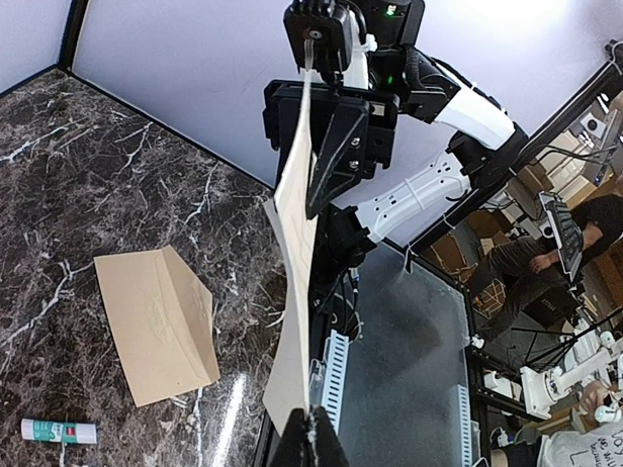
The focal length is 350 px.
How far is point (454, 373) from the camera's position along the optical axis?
726 millimetres

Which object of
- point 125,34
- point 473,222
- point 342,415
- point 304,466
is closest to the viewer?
point 304,466

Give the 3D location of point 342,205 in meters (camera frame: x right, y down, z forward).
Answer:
(0.074, -0.067, 0.831)

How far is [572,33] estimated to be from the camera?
1.535ft

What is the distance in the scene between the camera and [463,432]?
62.6 centimetres

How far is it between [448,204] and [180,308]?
0.630 meters

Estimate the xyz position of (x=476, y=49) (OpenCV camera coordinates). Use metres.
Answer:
(0.316, -0.349, 0.545)

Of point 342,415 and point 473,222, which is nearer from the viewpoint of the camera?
point 342,415

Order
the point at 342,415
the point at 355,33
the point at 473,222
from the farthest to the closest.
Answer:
the point at 473,222 → the point at 342,415 → the point at 355,33

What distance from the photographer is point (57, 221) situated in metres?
0.421

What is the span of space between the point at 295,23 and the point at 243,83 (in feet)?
1.784

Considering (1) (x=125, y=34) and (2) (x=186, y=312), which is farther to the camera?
(1) (x=125, y=34)

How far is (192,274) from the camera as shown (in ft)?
1.652

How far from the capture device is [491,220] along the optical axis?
334.4 centimetres

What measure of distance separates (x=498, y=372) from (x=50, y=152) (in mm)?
1149

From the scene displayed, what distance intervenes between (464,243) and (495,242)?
615mm

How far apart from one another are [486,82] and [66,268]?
2.593ft

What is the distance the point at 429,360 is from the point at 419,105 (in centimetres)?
58.5

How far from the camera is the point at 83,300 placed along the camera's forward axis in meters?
0.387

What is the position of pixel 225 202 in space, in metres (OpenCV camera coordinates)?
(-0.165, -0.059, 0.647)

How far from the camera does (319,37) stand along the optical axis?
0.179 m

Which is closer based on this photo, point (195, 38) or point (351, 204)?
point (195, 38)

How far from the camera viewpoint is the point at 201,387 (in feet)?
1.366
